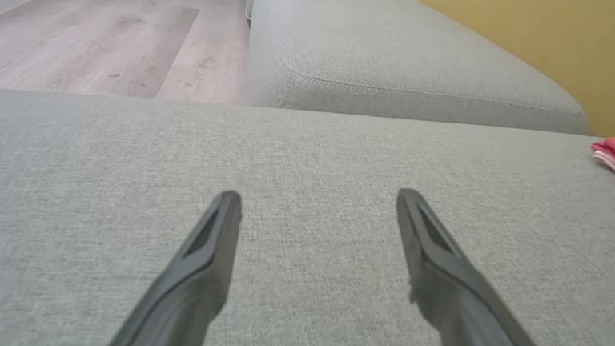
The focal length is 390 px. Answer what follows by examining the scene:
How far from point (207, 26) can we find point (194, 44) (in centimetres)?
33.1

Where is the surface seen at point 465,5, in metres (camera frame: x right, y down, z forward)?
(0.466, -0.496, 1.131)

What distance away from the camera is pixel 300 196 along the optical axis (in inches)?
8.49

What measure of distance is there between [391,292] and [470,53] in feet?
2.067

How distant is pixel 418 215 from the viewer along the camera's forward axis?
9.3cm

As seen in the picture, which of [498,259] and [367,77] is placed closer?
[498,259]

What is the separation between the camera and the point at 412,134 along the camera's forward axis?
0.328 meters

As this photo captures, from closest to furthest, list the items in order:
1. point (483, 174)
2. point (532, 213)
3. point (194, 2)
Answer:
1. point (532, 213)
2. point (483, 174)
3. point (194, 2)

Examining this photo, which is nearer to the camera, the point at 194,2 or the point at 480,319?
the point at 480,319

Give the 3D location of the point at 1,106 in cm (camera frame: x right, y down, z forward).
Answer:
(-21.7, -4.8, 27.5)

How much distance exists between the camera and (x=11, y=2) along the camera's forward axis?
5.502ft

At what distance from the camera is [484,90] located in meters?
0.587

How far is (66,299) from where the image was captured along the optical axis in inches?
5.64

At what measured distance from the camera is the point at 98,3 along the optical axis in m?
1.863

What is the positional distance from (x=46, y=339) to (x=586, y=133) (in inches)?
30.34

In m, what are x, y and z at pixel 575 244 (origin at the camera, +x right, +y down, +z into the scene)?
(0.151, 0.040, 0.214)

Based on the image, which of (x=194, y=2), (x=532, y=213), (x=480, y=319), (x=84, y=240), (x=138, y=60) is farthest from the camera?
(x=194, y=2)

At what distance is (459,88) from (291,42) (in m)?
0.272

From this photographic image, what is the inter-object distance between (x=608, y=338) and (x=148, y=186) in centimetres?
22.8

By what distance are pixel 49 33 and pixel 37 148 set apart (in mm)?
1535

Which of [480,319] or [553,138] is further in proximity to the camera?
[553,138]

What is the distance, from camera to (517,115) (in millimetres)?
591

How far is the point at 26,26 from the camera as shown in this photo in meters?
1.448
